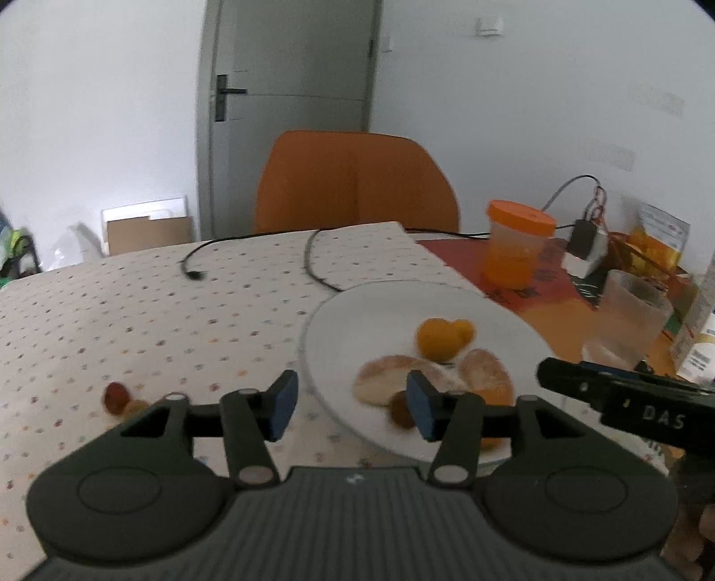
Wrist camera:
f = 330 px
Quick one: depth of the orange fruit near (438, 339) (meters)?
I'd say 0.262 meters.
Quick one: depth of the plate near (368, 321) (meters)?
I'd say 0.294 meters.
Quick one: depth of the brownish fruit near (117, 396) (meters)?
I'd say 0.186 meters.
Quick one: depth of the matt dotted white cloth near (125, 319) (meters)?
I'd say 0.283 meters.
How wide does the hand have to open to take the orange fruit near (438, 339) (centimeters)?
My estimate is 3.6 centimeters.
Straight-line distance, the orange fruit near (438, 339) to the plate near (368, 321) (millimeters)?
approx 65 millimeters
